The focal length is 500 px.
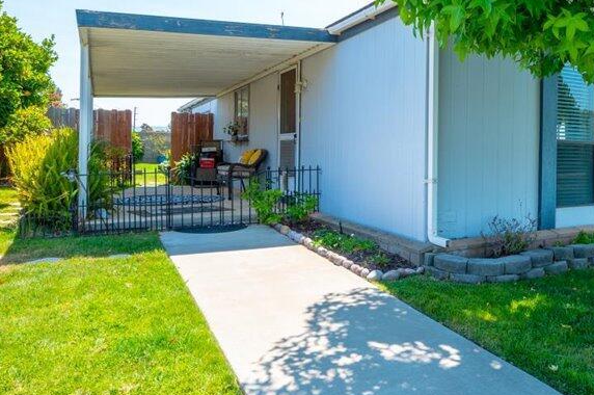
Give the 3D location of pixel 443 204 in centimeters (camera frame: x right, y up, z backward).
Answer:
(177, -8, -572)

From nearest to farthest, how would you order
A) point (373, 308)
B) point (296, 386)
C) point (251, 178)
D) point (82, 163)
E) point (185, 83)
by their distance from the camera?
1. point (296, 386)
2. point (373, 308)
3. point (82, 163)
4. point (251, 178)
5. point (185, 83)

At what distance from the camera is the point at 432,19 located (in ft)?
9.11

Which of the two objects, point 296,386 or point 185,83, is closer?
point 296,386

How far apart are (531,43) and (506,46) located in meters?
0.18

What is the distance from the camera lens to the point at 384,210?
6.63 metres

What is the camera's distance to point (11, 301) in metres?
4.95

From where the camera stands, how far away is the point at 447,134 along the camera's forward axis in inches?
221

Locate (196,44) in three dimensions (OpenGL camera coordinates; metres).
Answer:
(-1.44, 2.42, -8.18)

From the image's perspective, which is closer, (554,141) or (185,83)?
(554,141)

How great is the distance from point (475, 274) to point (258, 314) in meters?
2.16

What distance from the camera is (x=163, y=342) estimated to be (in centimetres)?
387

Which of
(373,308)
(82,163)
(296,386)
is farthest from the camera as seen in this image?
(82,163)

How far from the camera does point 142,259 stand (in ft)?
21.3

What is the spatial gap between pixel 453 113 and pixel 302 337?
10.5 feet

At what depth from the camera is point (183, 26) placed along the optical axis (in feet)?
23.1

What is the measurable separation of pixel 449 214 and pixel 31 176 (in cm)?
625

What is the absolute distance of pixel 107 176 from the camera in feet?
28.5

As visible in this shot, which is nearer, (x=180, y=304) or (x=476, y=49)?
(x=476, y=49)

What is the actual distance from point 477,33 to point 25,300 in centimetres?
435

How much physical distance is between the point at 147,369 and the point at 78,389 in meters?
0.37

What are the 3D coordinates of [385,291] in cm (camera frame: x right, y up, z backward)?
(90, -89, -483)

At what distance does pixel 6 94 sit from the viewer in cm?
1049
